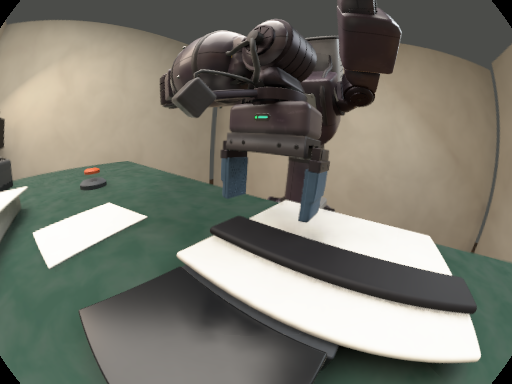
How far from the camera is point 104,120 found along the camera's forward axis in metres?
1.278

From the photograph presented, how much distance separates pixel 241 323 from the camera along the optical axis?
8.4 centimetres

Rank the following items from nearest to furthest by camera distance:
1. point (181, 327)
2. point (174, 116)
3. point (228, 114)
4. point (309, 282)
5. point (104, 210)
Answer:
point (181, 327), point (309, 282), point (104, 210), point (174, 116), point (228, 114)

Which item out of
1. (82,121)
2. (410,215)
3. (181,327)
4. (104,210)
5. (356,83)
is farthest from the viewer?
(410,215)

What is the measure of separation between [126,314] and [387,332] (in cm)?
15.5

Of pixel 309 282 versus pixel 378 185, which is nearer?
pixel 309 282

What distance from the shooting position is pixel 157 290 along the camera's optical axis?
97 millimetres

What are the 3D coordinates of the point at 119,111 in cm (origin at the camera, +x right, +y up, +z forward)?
(-140.1, 82.6, 138.5)

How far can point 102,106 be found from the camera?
1212mm

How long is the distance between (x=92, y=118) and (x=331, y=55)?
1980 millimetres

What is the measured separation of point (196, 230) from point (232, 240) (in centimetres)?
10.1

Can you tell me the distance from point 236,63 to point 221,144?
256.1cm

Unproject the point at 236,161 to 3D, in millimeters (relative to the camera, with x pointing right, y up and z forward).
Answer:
(-25, 38, 228)

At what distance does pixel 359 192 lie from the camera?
1668 millimetres

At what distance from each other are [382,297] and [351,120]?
189.8 centimetres

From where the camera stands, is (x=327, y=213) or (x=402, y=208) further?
(x=402, y=208)

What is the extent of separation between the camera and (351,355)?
0.250 ft

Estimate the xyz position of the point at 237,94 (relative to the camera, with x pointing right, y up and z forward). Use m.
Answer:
(-0.016, 0.085, 0.144)

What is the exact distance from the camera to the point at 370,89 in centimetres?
40.5

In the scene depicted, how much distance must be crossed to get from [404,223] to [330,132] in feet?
5.228

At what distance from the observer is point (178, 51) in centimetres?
167.5

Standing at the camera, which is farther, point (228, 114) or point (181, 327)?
point (228, 114)

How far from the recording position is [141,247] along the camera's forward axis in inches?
7.16
